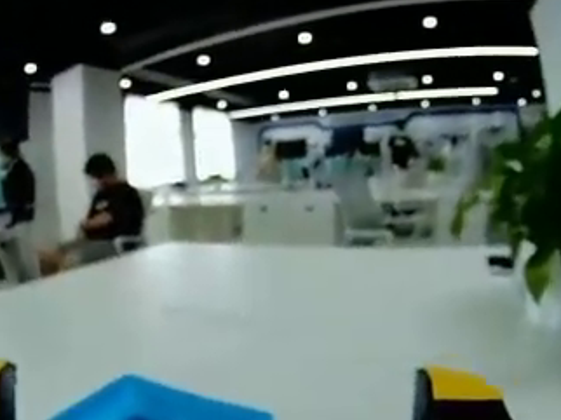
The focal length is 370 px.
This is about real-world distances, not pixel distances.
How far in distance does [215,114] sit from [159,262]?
14.424 feet

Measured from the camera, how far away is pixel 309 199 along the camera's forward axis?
110.18 inches

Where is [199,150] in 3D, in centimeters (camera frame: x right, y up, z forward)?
(-111.4, 82.1, 497.3)

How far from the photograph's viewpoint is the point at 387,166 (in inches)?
206.51

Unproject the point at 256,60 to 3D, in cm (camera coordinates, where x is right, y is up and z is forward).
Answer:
(-27.7, 207.8, 482.9)

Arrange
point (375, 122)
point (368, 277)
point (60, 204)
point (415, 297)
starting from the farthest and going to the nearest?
point (375, 122)
point (60, 204)
point (368, 277)
point (415, 297)

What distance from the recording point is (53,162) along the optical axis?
4.00 meters

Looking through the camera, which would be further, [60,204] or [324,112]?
[324,112]

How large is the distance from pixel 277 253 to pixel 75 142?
135.82 inches

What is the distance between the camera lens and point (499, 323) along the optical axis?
0.51 m

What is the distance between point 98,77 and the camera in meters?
3.67

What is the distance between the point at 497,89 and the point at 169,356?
5.67 m

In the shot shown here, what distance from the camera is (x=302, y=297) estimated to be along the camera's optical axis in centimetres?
73.2

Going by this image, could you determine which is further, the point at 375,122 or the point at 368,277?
the point at 375,122

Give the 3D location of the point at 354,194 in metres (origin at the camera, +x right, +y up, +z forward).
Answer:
(0.453, 0.091, 2.216)

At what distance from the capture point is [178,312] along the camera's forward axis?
66.3 cm

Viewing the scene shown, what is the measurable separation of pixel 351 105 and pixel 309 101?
2.117 feet

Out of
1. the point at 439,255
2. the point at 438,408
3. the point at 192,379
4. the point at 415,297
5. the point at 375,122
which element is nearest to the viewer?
the point at 438,408

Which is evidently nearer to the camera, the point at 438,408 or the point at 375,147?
the point at 438,408

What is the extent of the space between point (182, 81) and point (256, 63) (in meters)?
1.10

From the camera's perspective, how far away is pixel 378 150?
524.5 cm

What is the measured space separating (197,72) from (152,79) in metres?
0.66

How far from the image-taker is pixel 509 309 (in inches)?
21.55
